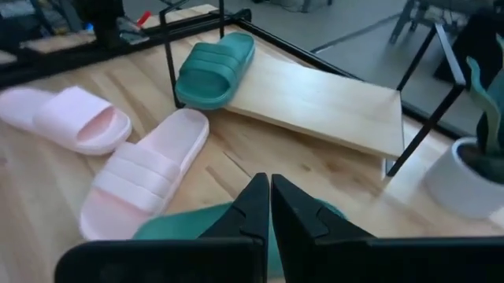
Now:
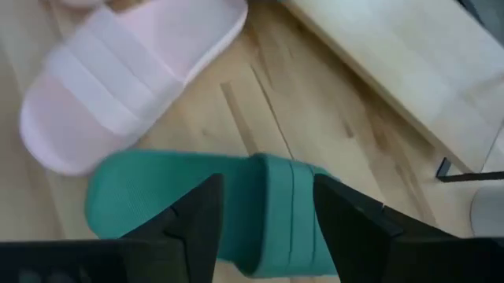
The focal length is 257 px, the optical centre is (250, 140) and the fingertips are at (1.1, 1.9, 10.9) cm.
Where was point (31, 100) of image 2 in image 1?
[86, 209]
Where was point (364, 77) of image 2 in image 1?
[298, 130]
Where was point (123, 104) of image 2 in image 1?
[146, 189]
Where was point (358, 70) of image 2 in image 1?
[291, 127]
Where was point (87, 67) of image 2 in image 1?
[120, 175]
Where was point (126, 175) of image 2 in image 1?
[157, 233]
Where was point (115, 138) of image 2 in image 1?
[145, 214]
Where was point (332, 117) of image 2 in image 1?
[291, 163]
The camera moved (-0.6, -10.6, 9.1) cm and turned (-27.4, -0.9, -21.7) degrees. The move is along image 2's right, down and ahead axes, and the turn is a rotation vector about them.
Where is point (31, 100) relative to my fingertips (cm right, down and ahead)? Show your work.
Same point in image 1: (86, 209)
Lens distortion: small
With the camera's turn undone = (86, 209) rotated by (27.4, 0.9, 21.7) degrees = (94, 19)
Disparity in y = 19 − 100 = -81 px
Pixels from centre = 19 − 140 = -121 px
Depth = (focal length × move down − pixels from centre × move ahead) ÷ disparity = (257 × (-10.6) − (-121) × 9.1) ÷ (-81) = (-2724.2 − (-1101.1)) ÷ (-81) = -1623.1 ÷ (-81) = 20.0 cm
Right of the camera ≈ -17.2 cm
Down from the camera ≈ -3.2 cm
From the fingertips = (right, down, depth) − fingertips = (-17.2, -3.2, 20.0) − (1.1, 1.9, 10.9) = (-18.3, -5.1, 9.1) cm
Between the fingers? no
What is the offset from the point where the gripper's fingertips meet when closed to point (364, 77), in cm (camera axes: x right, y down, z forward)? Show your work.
Same point in image 1: (298, 130)
Lens distortion: small
With the camera's turn undone = (298, 130) rotated by (27.4, 0.9, 21.7) degrees = (334, 21)
Disparity in y = 21 − 77 = -56 px
Pixels from centre = 21 − 140 = -119 px
Depth = (focal length × move down − pixels from centre × move ahead) ÷ disparity = (257 × (-10.6) − (-119) × 9.1) ÷ (-56) = (-2724.2 − (-1082.9)) ÷ (-56) = -1641.3 ÷ (-56) = 29.3 cm
Right of the camera = (x − centre x) × depth ÷ focal length = (364 − 250) × 29.3 ÷ 257 = 13.0 cm
Down from the camera = (y − centre y) × depth ÷ focal length = (77 − 140) × 29.3 ÷ 257 = -7.2 cm
From the fingertips = (right, down, depth) − fingertips = (13.0, -7.2, 29.3) − (1.1, 1.9, 10.9) = (11.9, -9.1, 18.4) cm
Between the fingers? no
